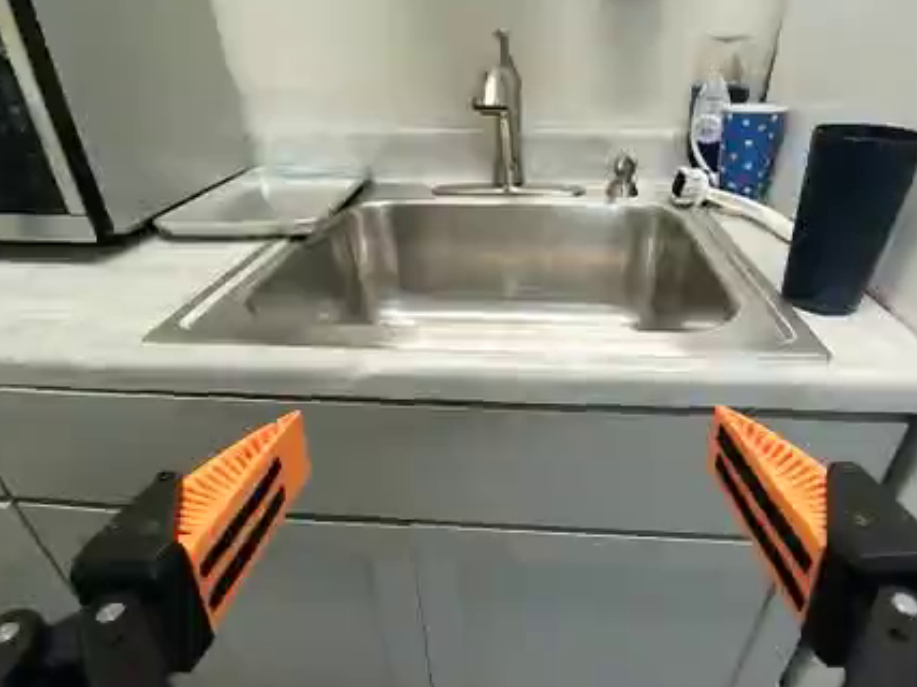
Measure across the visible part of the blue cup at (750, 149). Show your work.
True span ≈ 8.0 cm
Opposite edges: (720, 146), (776, 152)
Apparent span = sqrt((776 - 720)^2 + (152 - 146)^2) = 56 px
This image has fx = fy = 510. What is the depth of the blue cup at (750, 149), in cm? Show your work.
Depth = focal length * true span / apparent span = 510 * 8.0 / 56 = 72.9 cm
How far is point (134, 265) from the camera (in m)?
0.64
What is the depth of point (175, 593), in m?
0.11
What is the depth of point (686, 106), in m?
0.90
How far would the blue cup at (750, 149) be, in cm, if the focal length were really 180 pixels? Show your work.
Depth = focal length * true span / apparent span = 180 * 8.0 / 56 = 25.7 cm
